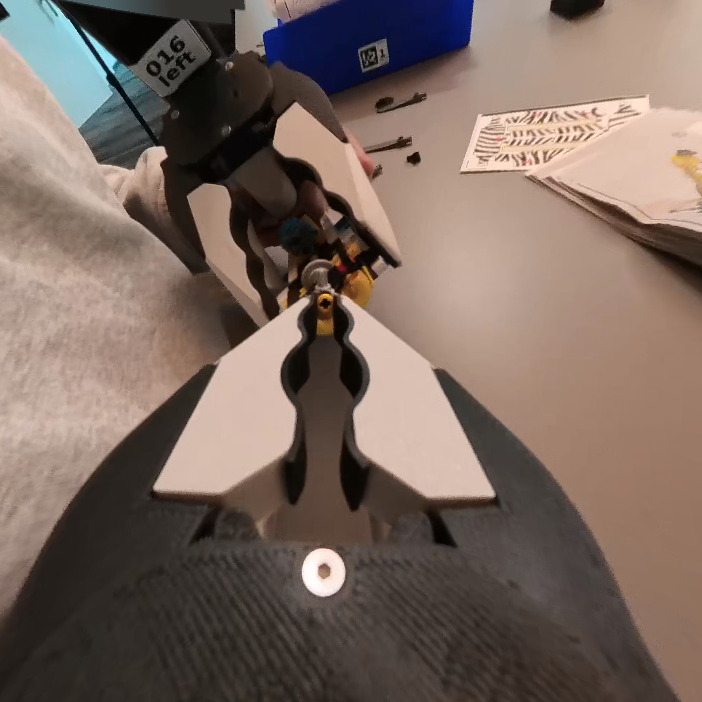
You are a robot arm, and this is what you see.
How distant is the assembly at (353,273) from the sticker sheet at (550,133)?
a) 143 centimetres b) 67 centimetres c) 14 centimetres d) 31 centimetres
d
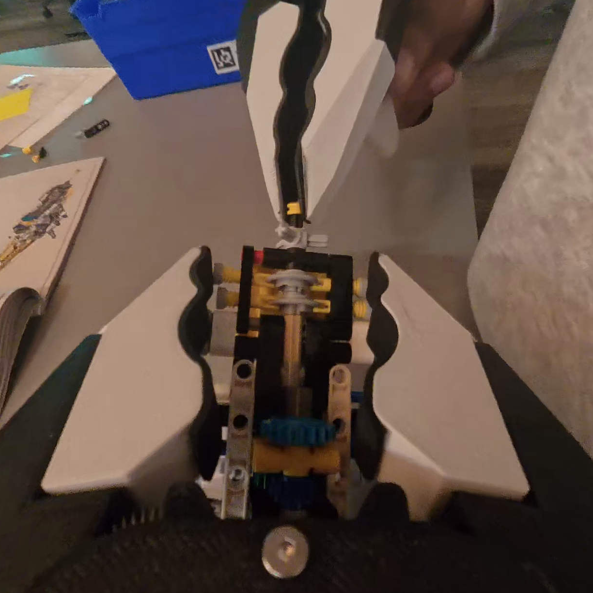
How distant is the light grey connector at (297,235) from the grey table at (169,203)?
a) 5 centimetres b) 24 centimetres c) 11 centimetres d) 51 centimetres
b
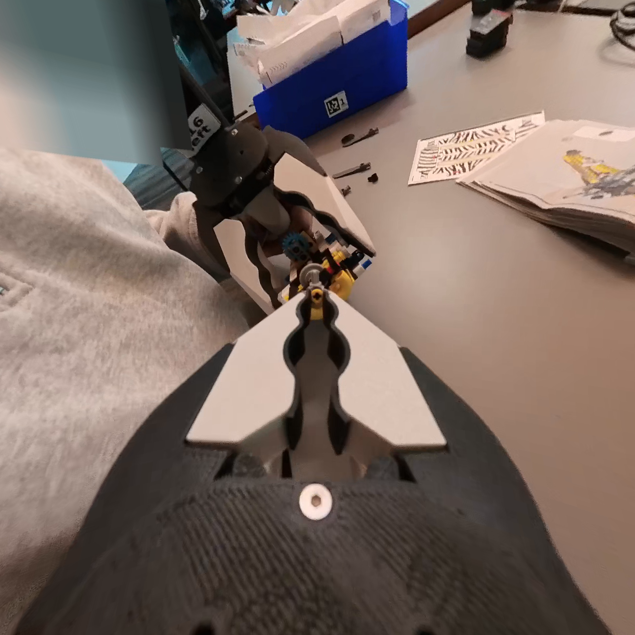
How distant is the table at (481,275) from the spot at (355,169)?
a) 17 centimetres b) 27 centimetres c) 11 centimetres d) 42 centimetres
b
